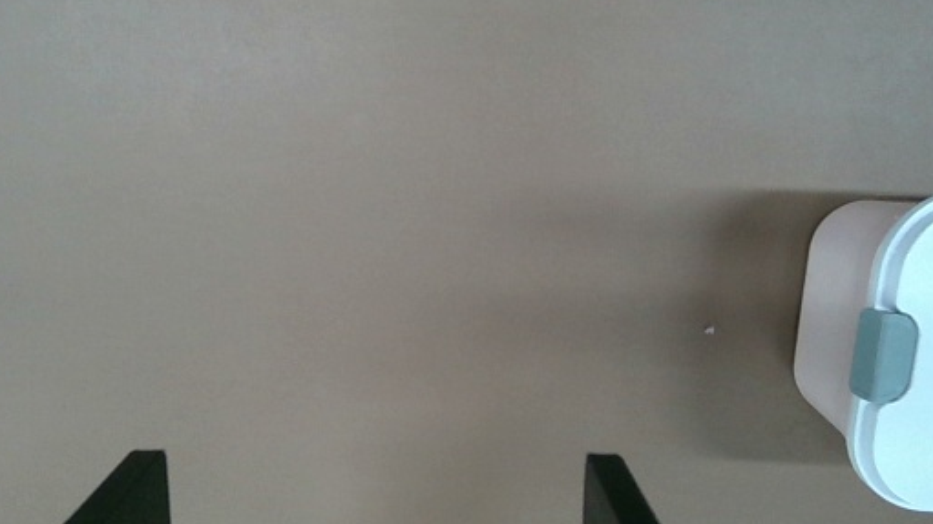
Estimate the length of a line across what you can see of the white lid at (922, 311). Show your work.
Physical size: about 22.5 cm
Opposite edges: (922, 203), (922, 508)
Size in pixels = 508 - 203 = 305 px
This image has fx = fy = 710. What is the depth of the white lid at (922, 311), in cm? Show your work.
Distance = focal length * physical size / size in pixels = 710 * 22.5 / 305 = 52.4 cm
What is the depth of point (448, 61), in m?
0.61
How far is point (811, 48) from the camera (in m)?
0.61
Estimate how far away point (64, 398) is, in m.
0.66
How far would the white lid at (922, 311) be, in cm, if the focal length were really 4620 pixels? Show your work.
Distance = focal length * physical size / size in pixels = 4620 * 22.5 / 305 = 340.8 cm
